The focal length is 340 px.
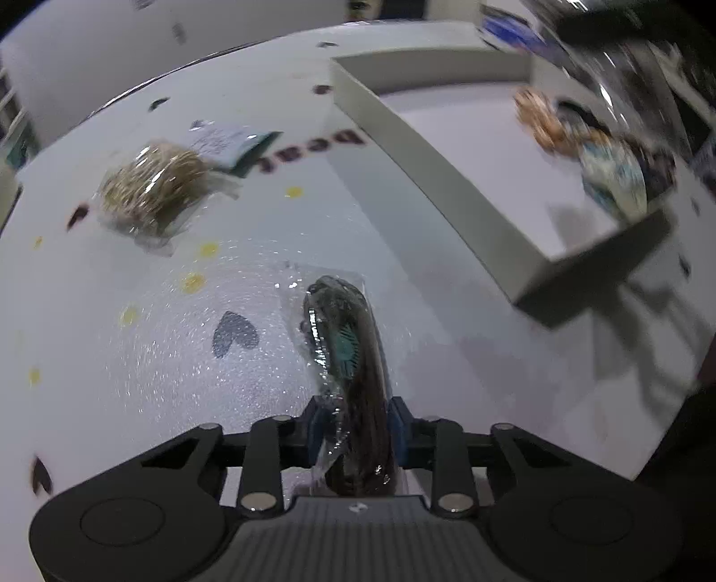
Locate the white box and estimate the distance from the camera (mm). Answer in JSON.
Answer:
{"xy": [430, 166], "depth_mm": 200}

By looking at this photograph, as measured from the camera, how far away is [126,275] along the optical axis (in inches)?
7.88

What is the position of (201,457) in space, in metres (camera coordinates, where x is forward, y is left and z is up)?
(0.070, 0.038, -0.032)

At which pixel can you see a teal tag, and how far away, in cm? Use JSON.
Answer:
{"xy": [347, 349], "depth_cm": 14.7}

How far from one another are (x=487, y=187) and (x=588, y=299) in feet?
0.384

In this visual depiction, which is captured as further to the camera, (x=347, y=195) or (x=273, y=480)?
(x=347, y=195)

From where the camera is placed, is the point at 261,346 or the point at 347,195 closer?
the point at 261,346

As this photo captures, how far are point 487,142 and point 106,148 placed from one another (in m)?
0.421

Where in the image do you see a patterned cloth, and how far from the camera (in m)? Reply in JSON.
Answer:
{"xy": [615, 179], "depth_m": 0.209}

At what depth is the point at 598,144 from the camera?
232 mm

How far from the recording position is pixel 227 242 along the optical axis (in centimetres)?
21.1

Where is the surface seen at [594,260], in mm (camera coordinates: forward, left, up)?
(216, -191, 51)

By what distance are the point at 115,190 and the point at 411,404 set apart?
26.8 centimetres

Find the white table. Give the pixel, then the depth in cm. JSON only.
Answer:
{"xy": [134, 385], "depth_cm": 17.0}

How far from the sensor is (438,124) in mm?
270

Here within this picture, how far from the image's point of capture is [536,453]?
0.075 m

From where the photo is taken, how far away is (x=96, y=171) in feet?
0.830

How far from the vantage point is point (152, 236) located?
0.214 metres

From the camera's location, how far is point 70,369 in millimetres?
170

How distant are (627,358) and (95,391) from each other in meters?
0.370
